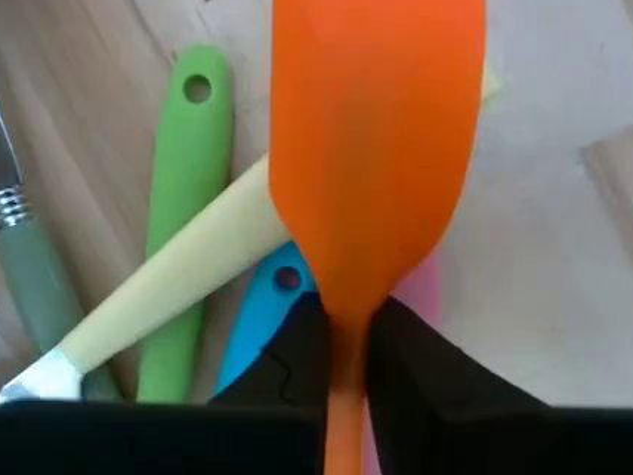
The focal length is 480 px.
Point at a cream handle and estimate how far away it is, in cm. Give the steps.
Position in the image: (235, 231)
Edges: (160, 250), (202, 296)
Size in pixels = √((202 - 160)² + (296 - 250)²) = 62 px
Actual size ≈ 1.4 cm
Depth = focal length · actual size / size in pixels = 480 · 1.4 / 62 = 10.8 cm
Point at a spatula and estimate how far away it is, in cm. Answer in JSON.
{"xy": [377, 62], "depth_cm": 7.3}
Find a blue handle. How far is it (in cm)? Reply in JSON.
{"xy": [281, 283], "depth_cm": 10.5}
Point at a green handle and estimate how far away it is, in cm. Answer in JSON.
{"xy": [193, 138], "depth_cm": 11.5}
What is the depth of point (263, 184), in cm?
9.6
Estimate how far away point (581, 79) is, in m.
0.11
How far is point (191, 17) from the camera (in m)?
0.12
